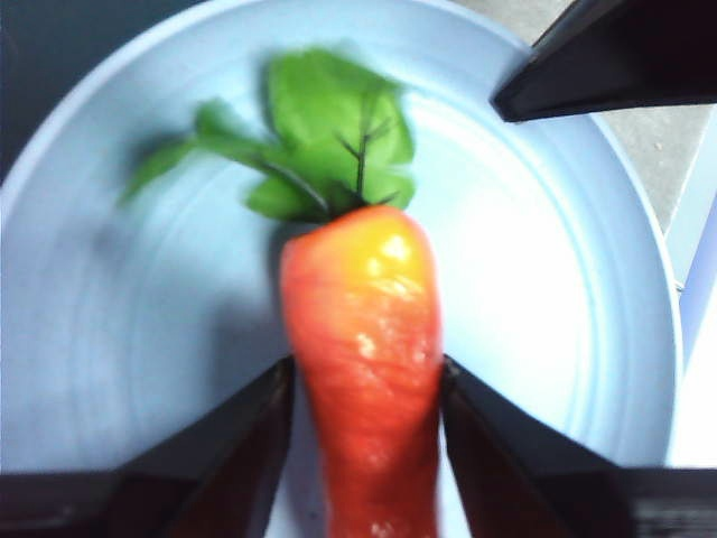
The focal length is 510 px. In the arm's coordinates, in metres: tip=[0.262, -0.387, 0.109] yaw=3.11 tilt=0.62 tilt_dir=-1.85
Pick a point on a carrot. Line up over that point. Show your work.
Carrot: at (360, 296)
Going straight down, the gripper lands at: (366, 372)
Gap right in the picture ~ -0.006 m
Gap up in the picture ~ 0.016 m
Picture right, in the arm's axes = (cos(yaw), sin(yaw)) = (cos(3.11), sin(3.11)) = (-1.000, 0.032)
Picture up, in the arm's axes = (-sin(yaw), cos(yaw)) = (-0.032, -1.000)
Move = gap right * picture right + gap up * picture up = -0.006 * (-1.000, 0.032) + 0.016 * (-0.032, -1.000) = (0.005, -0.016) m
Goal = tip + move = (0.262, -0.387) + (0.005, -0.016) = (0.267, -0.403) m
Length of the move = sqrt(0.005**2 + (-0.016)**2) = 0.017 m
Lined up before the move (within 0.02 m)? 0.017 < 0.02, so yes
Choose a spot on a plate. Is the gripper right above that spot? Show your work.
Plate: at (140, 311)
Going straight down, the gripper lands at: (366, 372)
Gap right in the picture ~ -0.063 m
Gap up in the picture ~ 0.018 m
Picture right, in the arm's axes = (cos(yaw), sin(yaw)) = (cos(3.11), sin(3.11)) = (-1.000, 0.032)
Picture up, in the arm's axes = (-sin(yaw), cos(yaw)) = (-0.032, -1.000)
Move = gap right * picture right + gap up * picture up = -0.063 * (-1.000, 0.032) + 0.018 * (-0.032, -1.000) = (0.062, -0.020) m
Goal = tip + move = (0.262, -0.387) + (0.062, -0.020) = (0.324, -0.407) m
Length of the move = sqrt(0.062**2 + (-0.020)**2) = 0.065 m
Lined up (within 0.02 m)? 0.065 >= 0.02, so no
